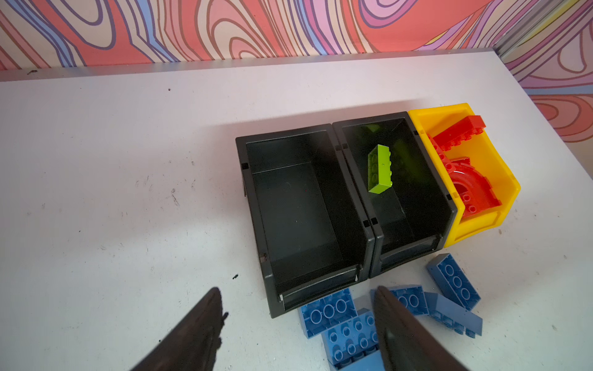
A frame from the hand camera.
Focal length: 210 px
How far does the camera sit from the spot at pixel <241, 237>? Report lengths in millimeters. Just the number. 270
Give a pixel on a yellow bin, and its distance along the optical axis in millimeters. <481, 221>, 303 mm
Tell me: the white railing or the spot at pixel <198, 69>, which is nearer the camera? no white railing in this image
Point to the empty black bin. <288, 199>
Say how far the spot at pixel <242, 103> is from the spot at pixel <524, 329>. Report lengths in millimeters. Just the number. 532
